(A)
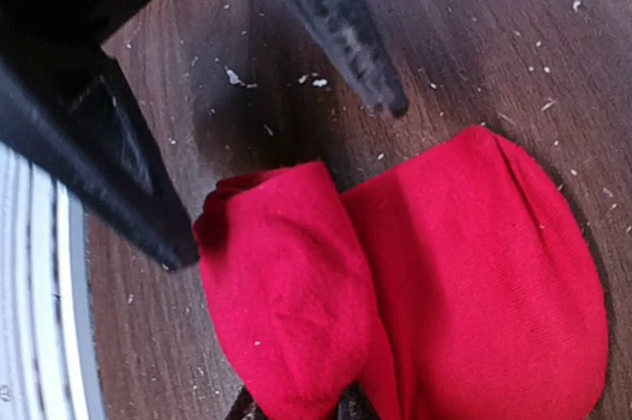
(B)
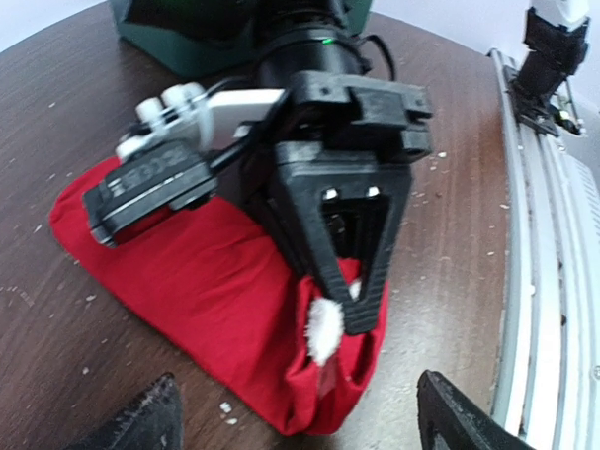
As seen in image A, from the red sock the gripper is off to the left.
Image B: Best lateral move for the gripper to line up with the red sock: left.
